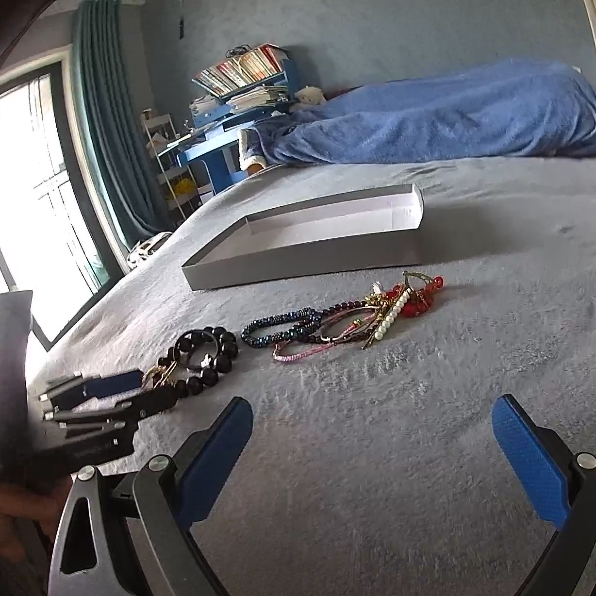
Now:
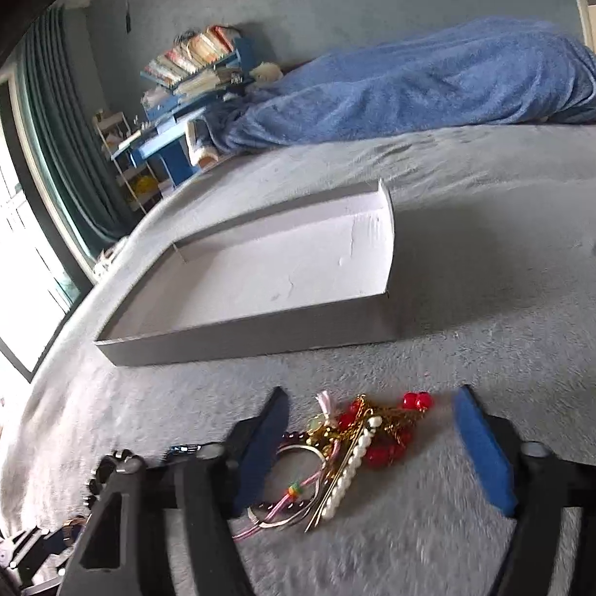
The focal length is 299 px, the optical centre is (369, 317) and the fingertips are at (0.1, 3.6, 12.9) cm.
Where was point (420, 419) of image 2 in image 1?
[437, 293]
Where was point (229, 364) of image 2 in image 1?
[304, 279]
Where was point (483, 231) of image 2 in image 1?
[484, 220]
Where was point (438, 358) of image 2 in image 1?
[448, 271]
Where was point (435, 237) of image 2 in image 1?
[449, 222]
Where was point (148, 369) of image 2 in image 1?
[227, 289]
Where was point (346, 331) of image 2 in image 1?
[390, 257]
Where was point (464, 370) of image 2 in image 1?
[464, 276]
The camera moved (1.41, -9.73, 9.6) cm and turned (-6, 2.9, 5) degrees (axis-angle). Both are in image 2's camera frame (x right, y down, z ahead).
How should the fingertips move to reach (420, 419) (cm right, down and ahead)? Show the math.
Match in image 1: (437, 293)
Lens distortion: small
With the camera's turn undone = (437, 293) rotated by (6, -2.9, -5) degrees = (418, 256)
Disparity in y = 256 - 419 = -163 px
Pixels from centre = 256 - 317 = -61 px
Depth = (focal length · move down - pixels from centre · move ahead) / disparity = (299 · (-9.73) - (-61) · 9.6) / (-163) = (-2909.27 - (-585.6)) / (-163) = -2323.67 / (-163) = 14.3 cm
Right of the camera ≈ 2.6 cm
Down from the camera ≈ 5.1 cm
Offset = (right, down, depth) - fingertips = (2.6, 5.1, 14.3) - (0.1, 3.6, 12.9) = (2.5, 1.5, 1.4) cm
If I closed now, would that point be between the fingertips? maybe
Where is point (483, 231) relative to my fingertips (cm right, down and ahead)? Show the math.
Match in image 1: (484, 220)
Lens distortion: too large to triangulate
Depth ≈ 24.9 cm
Right of the camera ≈ 10.3 cm
Down from the camera ≈ -7.8 cm
Offset = (right, down, depth) - fingertips = (10.3, -7.8, 24.9) - (0.1, 3.6, 12.9) = (10.2, -11.4, 12.0) cm
If I closed now, would that point be between the fingertips? no
